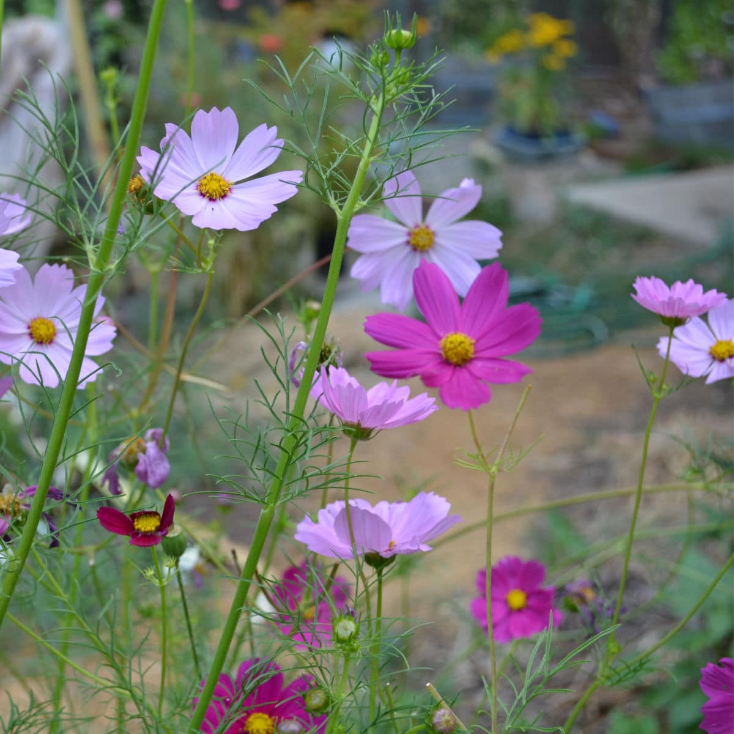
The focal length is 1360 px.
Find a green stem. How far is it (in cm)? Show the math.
Pixel: (184, 353)
Edge pixels: (161, 441), (212, 271)
Apparent span = √((212 - 161)² + (441 - 271)²) = 177 px
Real span ≈ 7.4 cm
Distance = focal length · real span / apparent span = 1360 · 7.4 / 177 = 56.9 cm
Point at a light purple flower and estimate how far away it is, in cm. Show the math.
Pixel: (378, 527)
Edge pixels: (294, 536), (459, 517)
Apparent span = √((459 - 294)² + (536 - 517)²) = 166 px
Real span ≈ 6.7 cm
Distance = focal length · real span / apparent span = 1360 · 6.7 / 166 = 54.9 cm
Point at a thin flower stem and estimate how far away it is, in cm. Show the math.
Pixel: (637, 502)
Edge pixels: (605, 667), (669, 329)
Apparent span = √((669 - 605)² + (667 - 329)²) = 344 px
Real span ≈ 14.9 cm
Distance = focal length · real span / apparent span = 1360 · 14.9 / 344 = 58.9 cm
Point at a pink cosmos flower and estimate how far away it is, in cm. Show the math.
Pixel: (455, 336)
Edge pixels: (364, 355), (539, 327)
Apparent span = √((539 - 364)² + (355 - 327)²) = 177 px
Real span ≈ 7.7 cm
Distance = focal length · real span / apparent span = 1360 · 7.7 / 177 = 59.2 cm
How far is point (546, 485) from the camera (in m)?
2.176
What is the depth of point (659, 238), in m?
3.728
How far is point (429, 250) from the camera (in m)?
0.653
